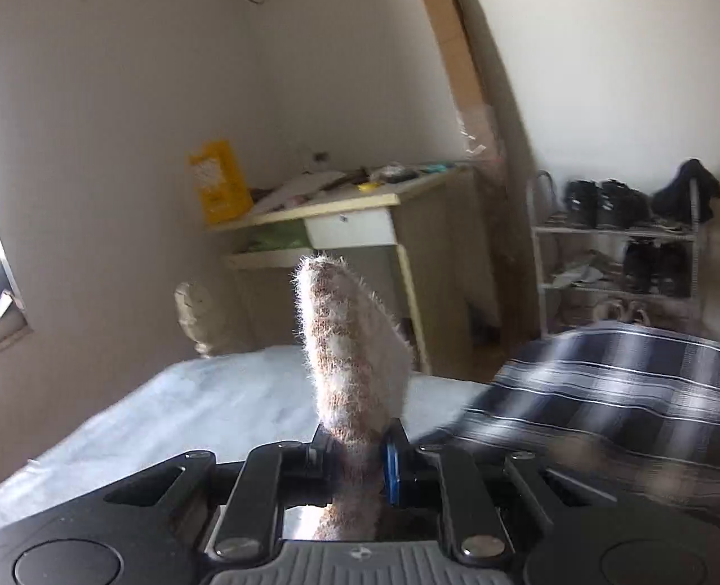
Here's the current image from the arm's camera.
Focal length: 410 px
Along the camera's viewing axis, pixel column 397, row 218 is 100.6 cm out.
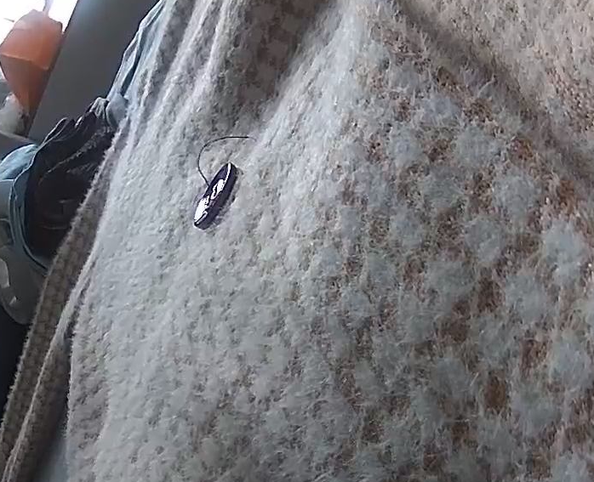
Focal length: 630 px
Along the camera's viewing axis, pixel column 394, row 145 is 12.3 cm out.
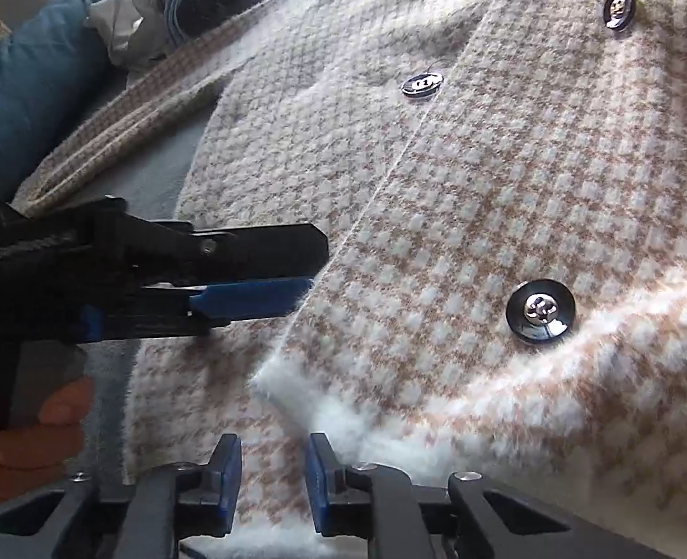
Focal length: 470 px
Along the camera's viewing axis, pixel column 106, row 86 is 68.5 cm out.
